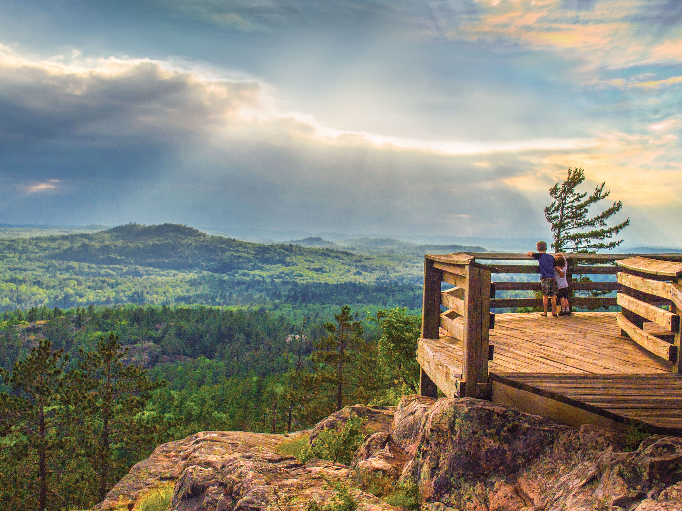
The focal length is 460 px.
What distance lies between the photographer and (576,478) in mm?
4809

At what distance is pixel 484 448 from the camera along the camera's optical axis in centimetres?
612

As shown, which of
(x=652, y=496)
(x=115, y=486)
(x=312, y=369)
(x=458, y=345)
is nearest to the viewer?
(x=652, y=496)

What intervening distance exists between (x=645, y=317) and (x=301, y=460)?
25.2 feet

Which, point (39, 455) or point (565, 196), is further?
point (565, 196)

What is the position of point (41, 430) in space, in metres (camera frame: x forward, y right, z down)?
(27.79, -17.46, 10.27)

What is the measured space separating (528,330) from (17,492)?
3374 centimetres

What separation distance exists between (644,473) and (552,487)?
4.29 ft

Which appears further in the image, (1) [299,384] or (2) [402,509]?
(1) [299,384]

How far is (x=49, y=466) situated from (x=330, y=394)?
21725 mm

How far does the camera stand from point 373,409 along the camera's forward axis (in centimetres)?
1259

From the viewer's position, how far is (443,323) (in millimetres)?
9239

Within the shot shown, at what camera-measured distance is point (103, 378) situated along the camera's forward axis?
4349cm

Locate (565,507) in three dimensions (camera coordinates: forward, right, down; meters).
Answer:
(4.52, 2.28, 2.56)

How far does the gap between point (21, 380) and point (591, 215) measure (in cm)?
4185

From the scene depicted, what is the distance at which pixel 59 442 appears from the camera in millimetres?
28493

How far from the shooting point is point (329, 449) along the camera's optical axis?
10.2 meters

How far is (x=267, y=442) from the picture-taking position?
1552 centimetres

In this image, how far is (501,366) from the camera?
719 centimetres

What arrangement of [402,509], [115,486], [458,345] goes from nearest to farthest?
1. [402,509]
2. [458,345]
3. [115,486]

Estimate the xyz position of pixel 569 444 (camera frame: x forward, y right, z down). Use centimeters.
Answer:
(542, 278, 230)

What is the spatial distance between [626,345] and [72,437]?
34.6 metres
